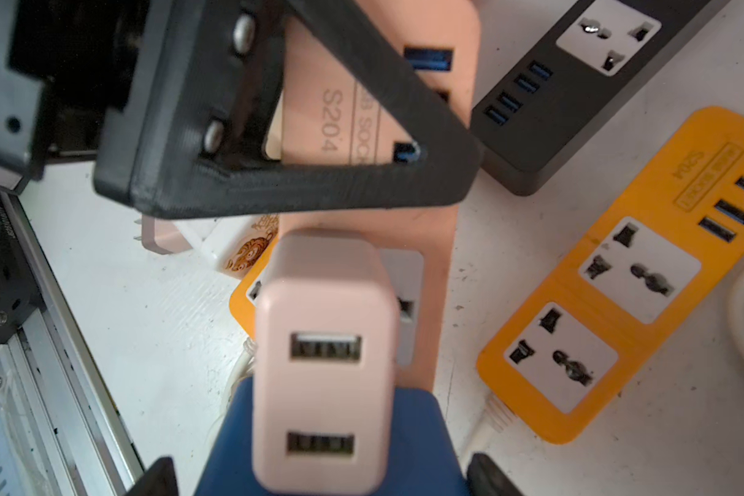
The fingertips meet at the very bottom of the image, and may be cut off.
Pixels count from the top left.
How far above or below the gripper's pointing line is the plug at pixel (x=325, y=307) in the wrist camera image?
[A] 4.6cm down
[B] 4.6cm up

B

